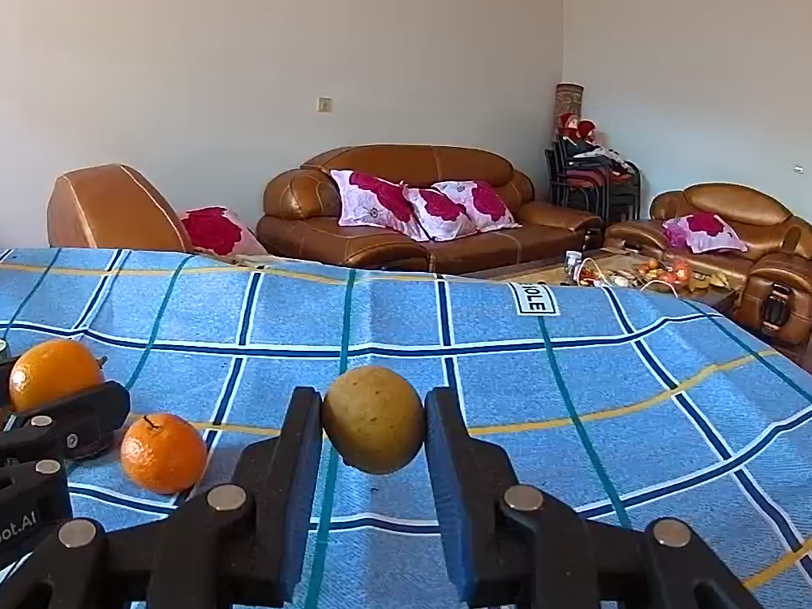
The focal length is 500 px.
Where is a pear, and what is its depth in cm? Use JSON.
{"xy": [375, 420], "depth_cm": 11.0}
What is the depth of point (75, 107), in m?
2.079
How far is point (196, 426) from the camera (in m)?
0.292
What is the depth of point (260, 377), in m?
0.344
